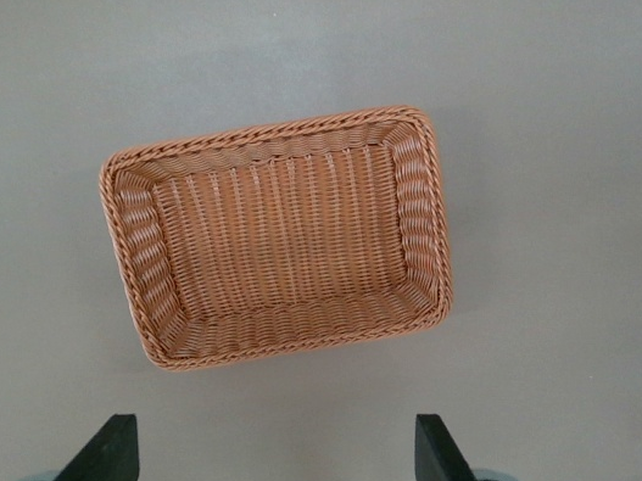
Prompt: I want to know how far the spot at pixel <401, 165> is from the camera. A rough figure will do.
Response: approx. 53 cm

Prompt: Work out whether the spot at pixel <434, 373> or the spot at pixel <72, 128> is the more distant one.
Response: the spot at pixel <434, 373>

Prompt: Do you think the spot at pixel <24, 16> or the spot at pixel <601, 314> is closer to the camera?
Response: the spot at pixel <24, 16>

Prompt: At what distance from the camera does the spot at pixel <478, 191> appear? A rough figure will do.
Response: approx. 56 cm

Prompt: Please determine how far apart the spot at pixel <601, 314> and the spot at pixel <478, 191> are. A rough figure will do.
Response: approx. 23 cm

